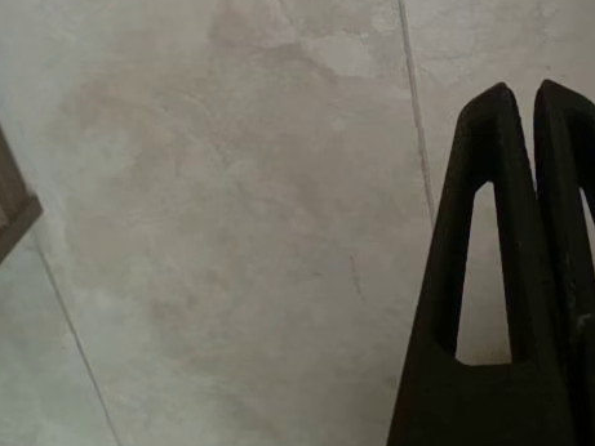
Would you say the surface at (414, 188) sits under 1000 mm away from the camera?
1. Yes
2. No
1. Yes
Please report the distance between the lens and the surface at (14, 7).
1. 597 mm
2. 414 mm
1. 597 mm
please estimate depth for the surface at (150, 232)
1. 674 mm
2. 155 mm
3. 413 mm
4. 253 mm
1. 674 mm
how far away is the surface at (338, 275) from the camera in this shot
1. 2061 mm
2. 669 mm
3. 1174 mm
4. 381 mm
2. 669 mm
Work out how far the surface at (360, 89) is from the camera's viewpoint.
1. 587 mm
2. 1086 mm
1. 587 mm
Work out how far the surface at (405, 280) is from the camera's viewpoint.
1. 664 mm
2. 386 mm
3. 1964 mm
4. 1142 mm
1. 664 mm
